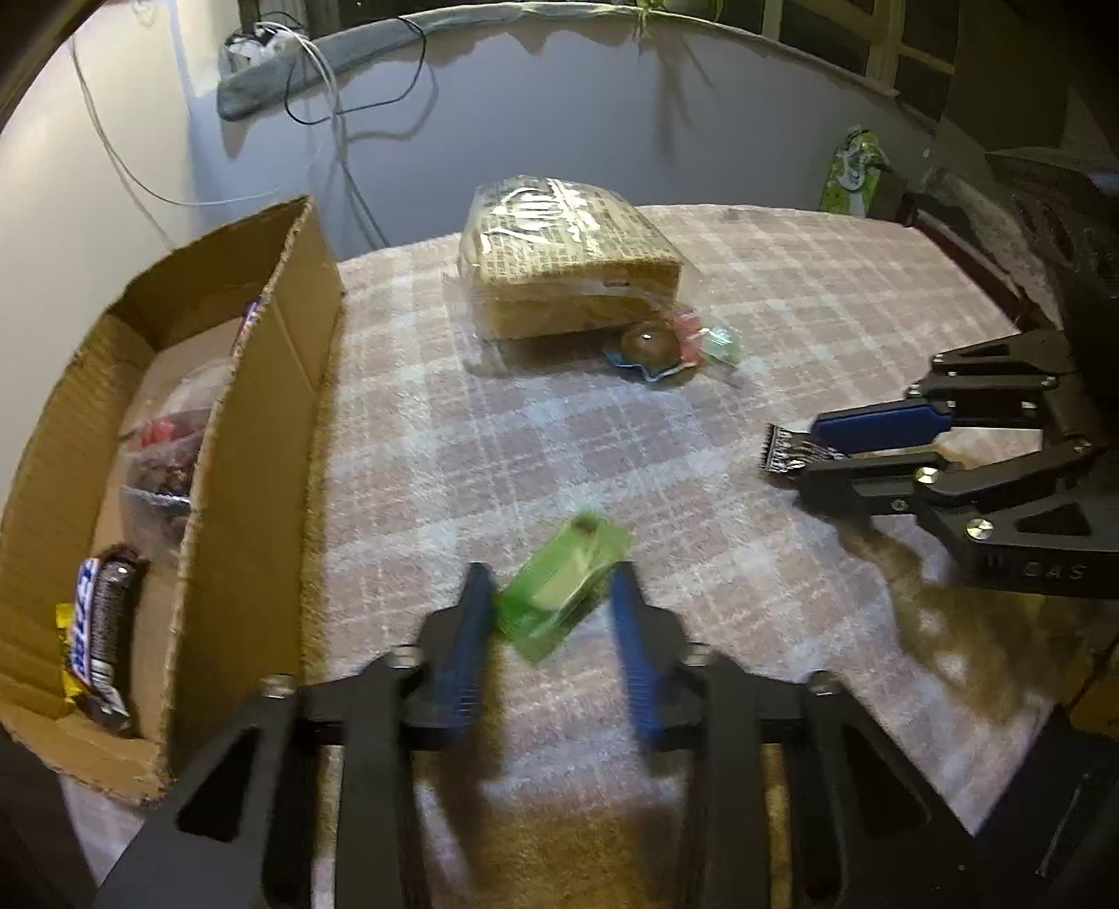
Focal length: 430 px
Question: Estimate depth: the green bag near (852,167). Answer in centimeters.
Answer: I'd estimate 55.7 cm.

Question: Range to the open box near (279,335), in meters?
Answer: I'd say 0.125 m.

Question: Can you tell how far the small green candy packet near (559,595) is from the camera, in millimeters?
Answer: 119 mm.

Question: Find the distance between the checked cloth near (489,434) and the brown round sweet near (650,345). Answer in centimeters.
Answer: Around 7.3 cm, point to point.

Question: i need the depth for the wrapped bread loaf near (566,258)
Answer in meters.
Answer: It's roughly 0.145 m from the lens.

